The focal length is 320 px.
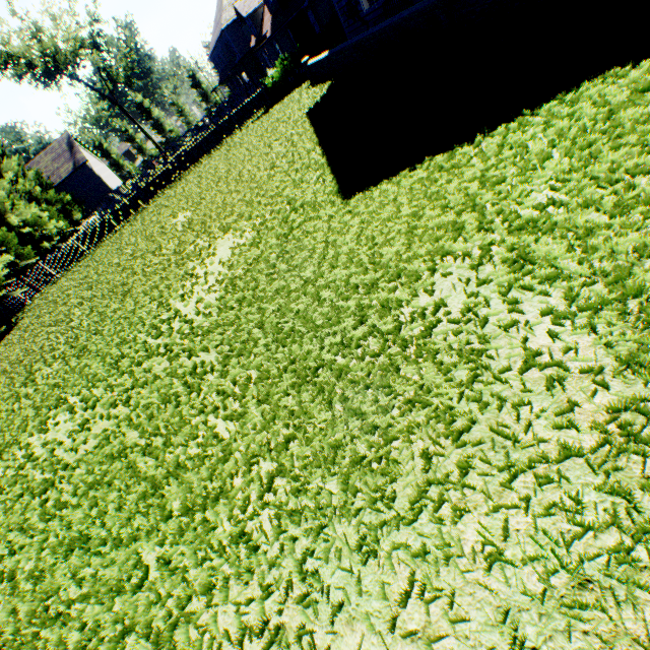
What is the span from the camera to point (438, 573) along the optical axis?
1.62 m

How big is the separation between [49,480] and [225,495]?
3439 millimetres

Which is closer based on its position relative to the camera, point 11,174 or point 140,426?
point 140,426

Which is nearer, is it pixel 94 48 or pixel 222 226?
pixel 222 226

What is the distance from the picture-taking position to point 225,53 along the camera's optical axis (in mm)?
46844

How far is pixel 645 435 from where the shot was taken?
4.89 feet

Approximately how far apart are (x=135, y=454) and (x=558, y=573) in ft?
12.5

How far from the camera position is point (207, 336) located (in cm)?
450

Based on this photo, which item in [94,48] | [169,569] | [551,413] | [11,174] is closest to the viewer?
[551,413]

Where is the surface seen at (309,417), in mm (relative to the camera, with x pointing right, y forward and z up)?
(-127, 2623, -750)

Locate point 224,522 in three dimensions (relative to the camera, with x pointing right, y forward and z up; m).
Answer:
(-0.76, 2.47, -1.50)

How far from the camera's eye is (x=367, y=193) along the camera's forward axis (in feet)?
15.4

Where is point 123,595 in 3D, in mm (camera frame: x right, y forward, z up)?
(-1568, 2527, -2105)

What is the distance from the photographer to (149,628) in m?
2.19

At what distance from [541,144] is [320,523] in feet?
13.2

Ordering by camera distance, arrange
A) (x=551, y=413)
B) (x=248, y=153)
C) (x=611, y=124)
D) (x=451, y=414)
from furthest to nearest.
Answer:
1. (x=248, y=153)
2. (x=611, y=124)
3. (x=451, y=414)
4. (x=551, y=413)

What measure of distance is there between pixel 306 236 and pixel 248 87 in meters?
48.4

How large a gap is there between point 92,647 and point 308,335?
9.25 ft

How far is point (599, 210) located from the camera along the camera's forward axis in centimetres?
246

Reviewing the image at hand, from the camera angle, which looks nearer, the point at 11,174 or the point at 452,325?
the point at 452,325

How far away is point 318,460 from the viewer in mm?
2301

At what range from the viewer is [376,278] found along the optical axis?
10.8 feet

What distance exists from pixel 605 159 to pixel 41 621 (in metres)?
6.12
